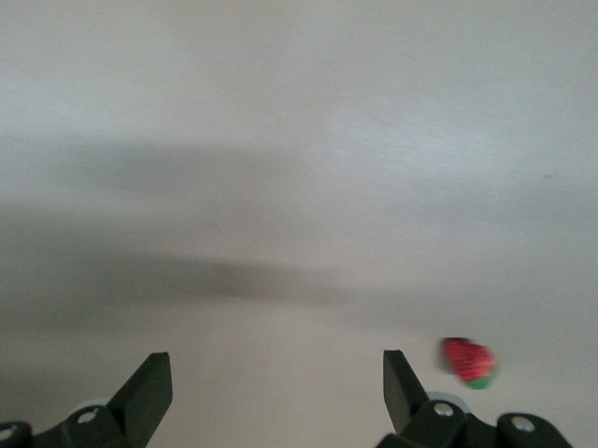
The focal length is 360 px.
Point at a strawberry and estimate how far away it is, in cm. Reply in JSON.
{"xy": [468, 361], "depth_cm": 26.4}
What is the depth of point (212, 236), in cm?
26.2
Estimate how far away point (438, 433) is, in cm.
9.4
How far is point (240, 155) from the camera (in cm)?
25.2
